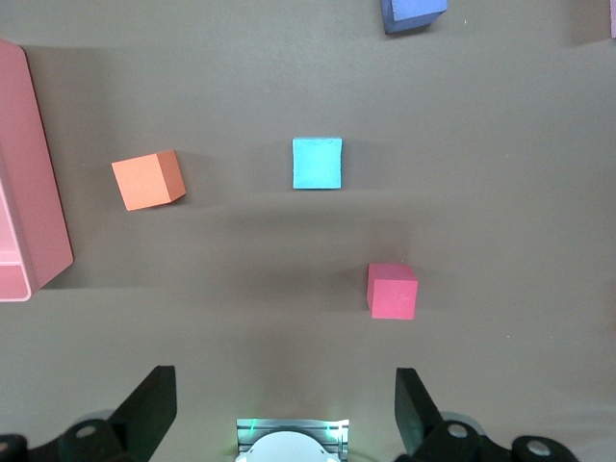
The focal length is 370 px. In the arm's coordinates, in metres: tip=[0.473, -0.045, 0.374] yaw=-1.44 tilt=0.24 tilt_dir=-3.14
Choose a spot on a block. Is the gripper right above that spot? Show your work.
Block: at (148, 178)
Spot straight below the gripper: (311, 192)
Offset right in the image ≈ -0.198 m
Offset up in the image ≈ 0.035 m
Image right, in the arm's axes = (cos(yaw), sin(yaw)) = (cos(-1.44), sin(-1.44)) = (0.130, -0.991)
Image up, in the arm's axes = (-sin(yaw), cos(yaw)) = (0.991, 0.130)
Move = offset right * image right + offset up * image up = -0.198 * (0.130, -0.991) + 0.035 * (0.991, 0.130) = (0.009, 0.201) m
New position = tip + move = (0.473, -0.045) + (0.009, 0.201) = (0.482, 0.156) m
Distance to move = sqrt(0.009^2 + 0.201^2) = 0.201 m
Lined up (within 0.02 m)? 0.201 >= 0.02, so no
